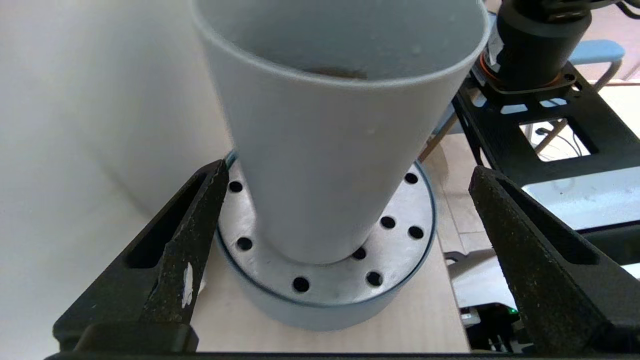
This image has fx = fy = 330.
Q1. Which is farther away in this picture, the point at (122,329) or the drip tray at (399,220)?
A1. the drip tray at (399,220)

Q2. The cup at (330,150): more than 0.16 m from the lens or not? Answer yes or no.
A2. no

